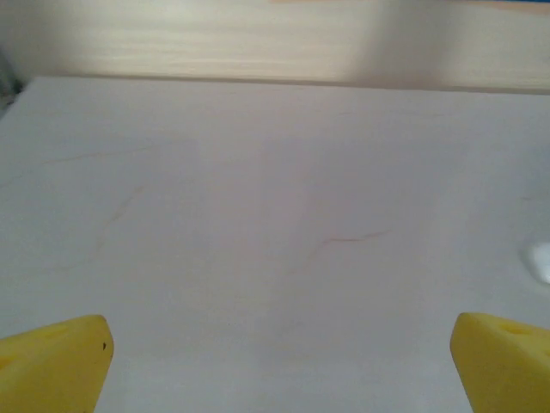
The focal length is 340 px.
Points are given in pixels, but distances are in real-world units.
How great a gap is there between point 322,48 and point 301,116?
0.395 ft

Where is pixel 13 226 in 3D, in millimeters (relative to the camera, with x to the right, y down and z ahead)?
(-263, 21, 335)

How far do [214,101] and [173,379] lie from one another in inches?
14.37

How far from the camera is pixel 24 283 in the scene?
0.977 ft

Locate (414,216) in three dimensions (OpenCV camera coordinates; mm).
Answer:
(153, 11, 372)

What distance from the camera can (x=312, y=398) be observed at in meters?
0.253

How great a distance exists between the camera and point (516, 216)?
380 millimetres

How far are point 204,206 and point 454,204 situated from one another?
0.926 ft

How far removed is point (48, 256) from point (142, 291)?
0.331 feet

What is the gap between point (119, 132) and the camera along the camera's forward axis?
1.421ft

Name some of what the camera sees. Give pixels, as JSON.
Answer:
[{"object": "white case", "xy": [540, 261]}]

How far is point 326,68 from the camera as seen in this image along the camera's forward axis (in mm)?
531

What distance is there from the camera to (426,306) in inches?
12.01

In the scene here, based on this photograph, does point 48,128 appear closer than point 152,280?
No

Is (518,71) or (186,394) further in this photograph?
(518,71)

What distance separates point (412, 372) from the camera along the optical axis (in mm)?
268

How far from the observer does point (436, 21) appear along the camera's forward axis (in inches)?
18.99

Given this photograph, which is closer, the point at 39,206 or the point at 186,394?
the point at 186,394
